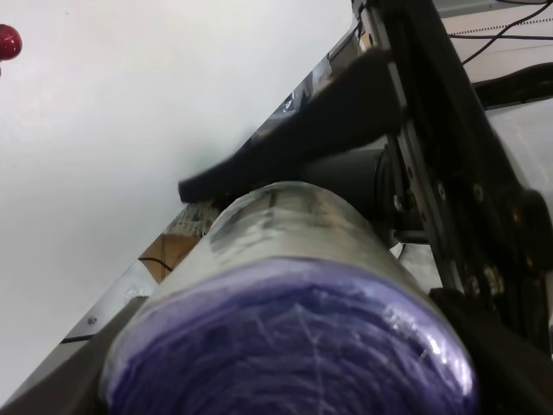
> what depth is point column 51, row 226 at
35.7 cm
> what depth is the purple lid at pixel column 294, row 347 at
7.4 cm
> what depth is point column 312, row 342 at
7.4 cm
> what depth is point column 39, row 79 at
34.6 cm
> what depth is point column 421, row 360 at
7.4 cm
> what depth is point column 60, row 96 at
35.9 cm
